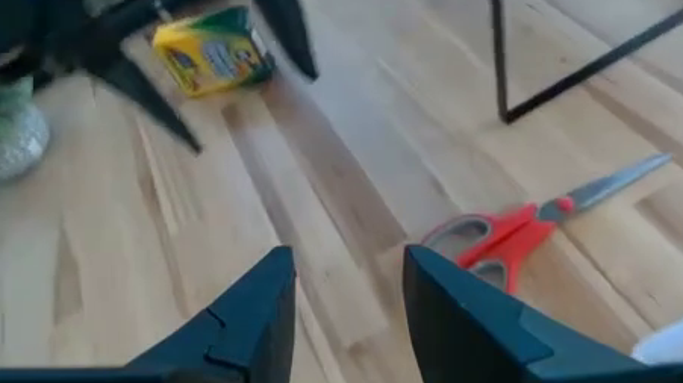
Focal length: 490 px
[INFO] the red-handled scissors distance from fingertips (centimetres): 25.1
